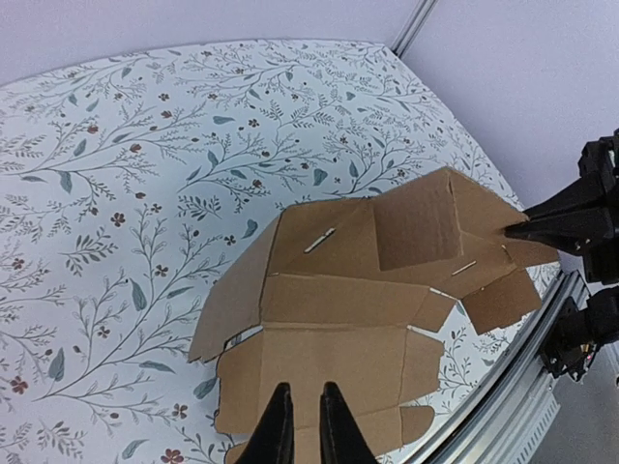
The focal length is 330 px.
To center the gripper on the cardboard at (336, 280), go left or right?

right

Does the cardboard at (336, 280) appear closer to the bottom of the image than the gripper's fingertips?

no

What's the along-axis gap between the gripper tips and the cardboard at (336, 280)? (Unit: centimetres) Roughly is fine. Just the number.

14

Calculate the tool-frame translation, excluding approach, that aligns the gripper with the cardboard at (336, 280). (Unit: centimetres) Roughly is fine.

right by 2, then down by 5

